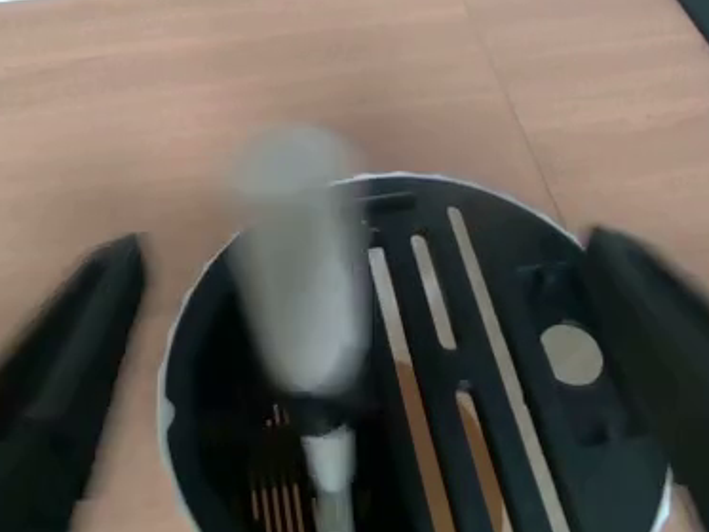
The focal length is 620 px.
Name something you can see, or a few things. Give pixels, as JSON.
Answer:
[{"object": "pale handle", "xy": [291, 261]}, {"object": "black slotted lid", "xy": [476, 441]}]

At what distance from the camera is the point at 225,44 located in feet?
1.615

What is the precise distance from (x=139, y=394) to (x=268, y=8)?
1.127 feet

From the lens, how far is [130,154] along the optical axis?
43.0 centimetres

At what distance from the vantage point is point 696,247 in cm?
43.0

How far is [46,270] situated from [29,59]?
0.197m

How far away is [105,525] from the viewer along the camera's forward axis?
0.309 m

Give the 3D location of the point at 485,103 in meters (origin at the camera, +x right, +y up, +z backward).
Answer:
(0.101, 0.126, -0.482)

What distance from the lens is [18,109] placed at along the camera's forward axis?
1.455 ft

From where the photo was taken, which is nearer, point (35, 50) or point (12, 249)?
point (12, 249)

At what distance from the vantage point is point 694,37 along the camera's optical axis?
538mm

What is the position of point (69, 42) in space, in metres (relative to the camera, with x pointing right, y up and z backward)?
(-0.229, 0.179, -0.480)

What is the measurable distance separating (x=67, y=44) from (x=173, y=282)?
0.242m

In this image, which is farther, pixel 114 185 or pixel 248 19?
pixel 248 19

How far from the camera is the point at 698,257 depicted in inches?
16.79

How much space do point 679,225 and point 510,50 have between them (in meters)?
0.194

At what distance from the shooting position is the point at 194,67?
47.7cm
